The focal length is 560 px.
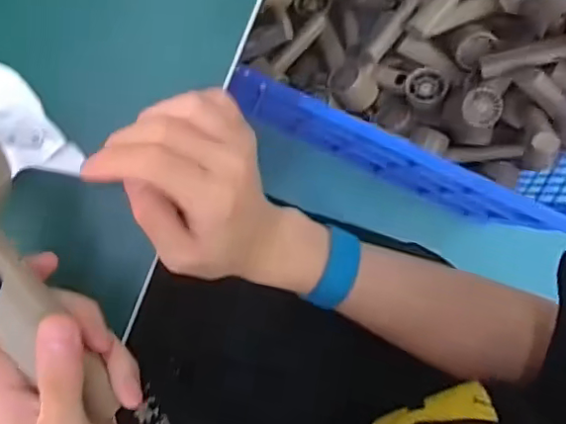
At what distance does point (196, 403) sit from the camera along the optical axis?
0.437m

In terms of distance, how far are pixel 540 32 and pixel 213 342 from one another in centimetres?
64.3

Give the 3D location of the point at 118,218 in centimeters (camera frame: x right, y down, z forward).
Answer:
(-9.2, 0.4, 30.2)

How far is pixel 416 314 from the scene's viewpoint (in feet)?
1.224

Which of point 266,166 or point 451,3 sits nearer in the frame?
point 451,3

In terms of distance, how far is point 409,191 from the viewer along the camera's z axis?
0.992 metres

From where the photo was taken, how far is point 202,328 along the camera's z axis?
17.68 inches

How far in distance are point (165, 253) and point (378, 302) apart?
146 millimetres

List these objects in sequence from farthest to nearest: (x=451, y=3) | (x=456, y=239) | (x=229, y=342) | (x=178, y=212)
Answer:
(x=456, y=239), (x=451, y=3), (x=229, y=342), (x=178, y=212)

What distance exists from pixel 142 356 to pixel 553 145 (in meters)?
0.585

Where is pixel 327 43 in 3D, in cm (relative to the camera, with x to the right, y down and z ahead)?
(6.0, -26.1, 91.4)

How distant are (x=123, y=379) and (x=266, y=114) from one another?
75.2cm

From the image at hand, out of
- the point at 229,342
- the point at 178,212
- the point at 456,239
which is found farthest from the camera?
the point at 456,239

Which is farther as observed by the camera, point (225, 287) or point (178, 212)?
point (225, 287)

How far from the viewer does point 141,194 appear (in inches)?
11.00

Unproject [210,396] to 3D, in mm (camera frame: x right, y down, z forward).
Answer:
(-59, 143, 438)

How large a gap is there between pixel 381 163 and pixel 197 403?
0.621m

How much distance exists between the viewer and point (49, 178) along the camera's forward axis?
28.9 cm

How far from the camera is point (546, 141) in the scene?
2.603 ft

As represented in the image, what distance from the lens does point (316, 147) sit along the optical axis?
3.277ft

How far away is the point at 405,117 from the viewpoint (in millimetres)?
920

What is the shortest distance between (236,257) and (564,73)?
0.688 metres

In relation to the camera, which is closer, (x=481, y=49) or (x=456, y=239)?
(x=481, y=49)
